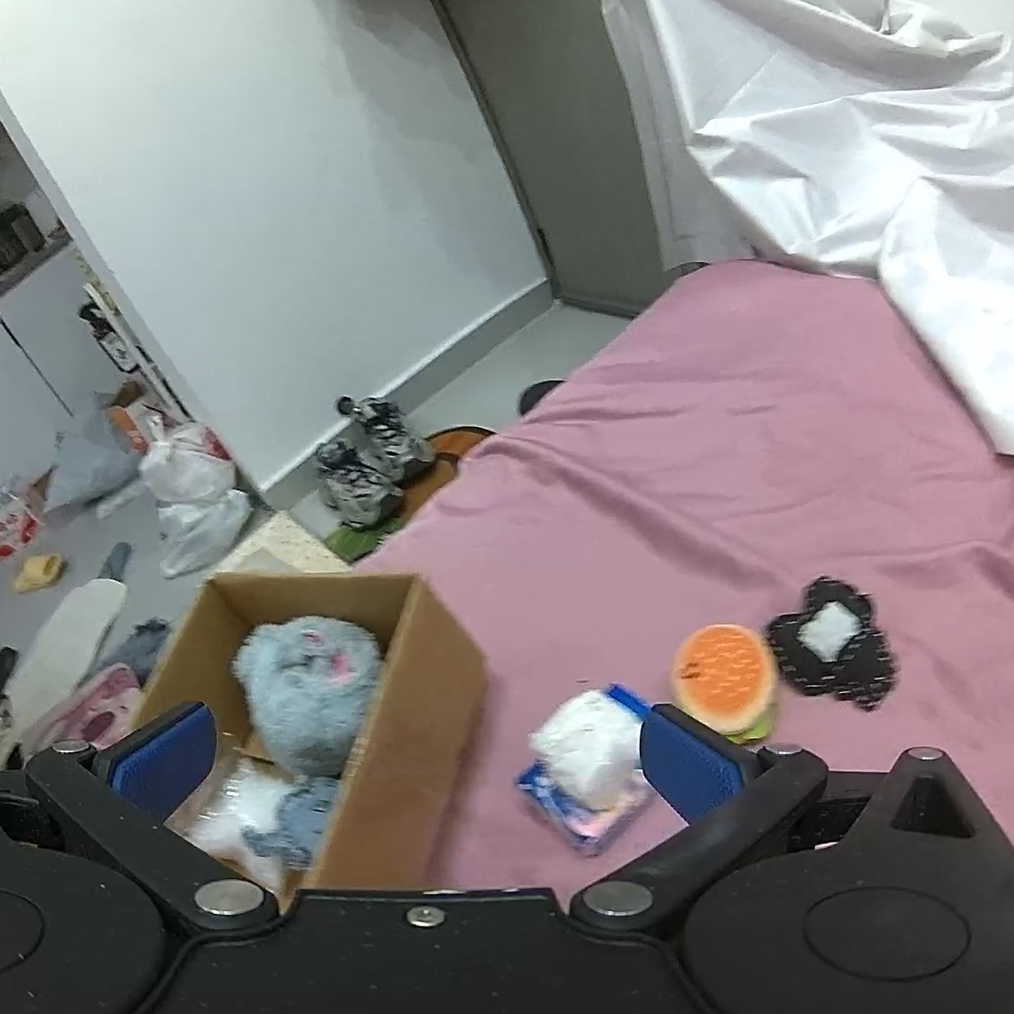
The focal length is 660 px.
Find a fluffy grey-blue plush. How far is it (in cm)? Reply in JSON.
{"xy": [306, 673], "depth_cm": 33.3}
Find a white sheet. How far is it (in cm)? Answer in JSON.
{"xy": [818, 121], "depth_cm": 45.6}
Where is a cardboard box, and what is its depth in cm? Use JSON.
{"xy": [404, 761], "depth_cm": 26.7}
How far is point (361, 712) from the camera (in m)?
0.307
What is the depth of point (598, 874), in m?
0.254
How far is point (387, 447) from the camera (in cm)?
125.3
